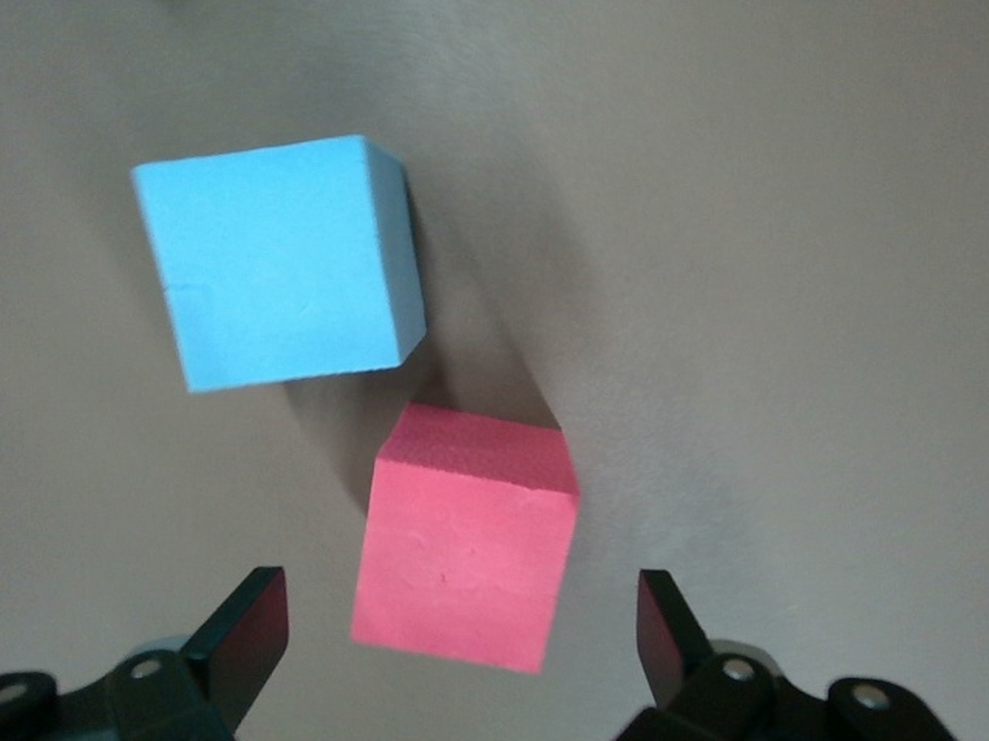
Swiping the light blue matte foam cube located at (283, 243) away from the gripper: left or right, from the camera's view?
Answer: Left
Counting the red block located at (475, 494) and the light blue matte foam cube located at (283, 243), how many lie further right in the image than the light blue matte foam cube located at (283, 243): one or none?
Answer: One
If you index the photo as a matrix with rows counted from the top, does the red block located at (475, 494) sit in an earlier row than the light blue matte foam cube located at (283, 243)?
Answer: No
